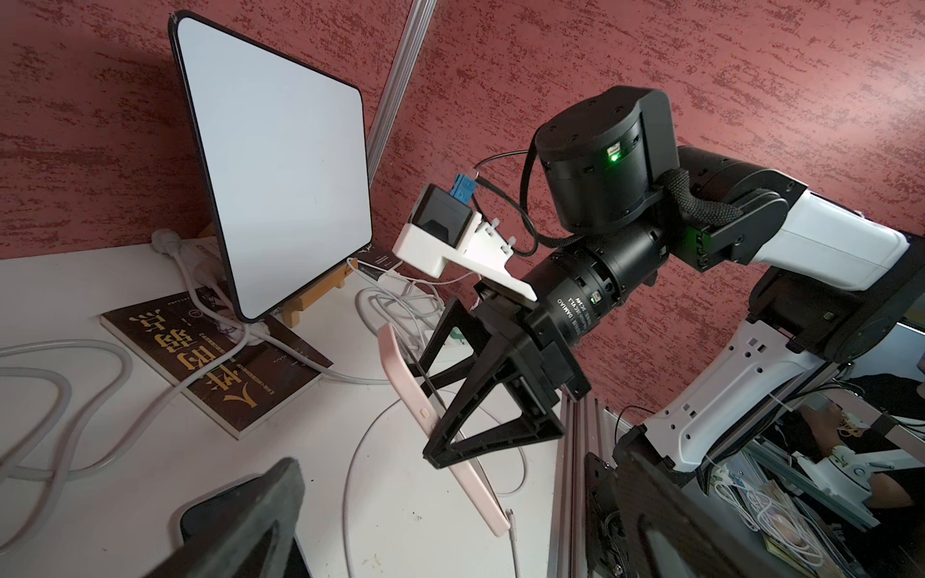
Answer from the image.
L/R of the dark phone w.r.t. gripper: Left
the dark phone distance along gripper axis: 3.6 inches
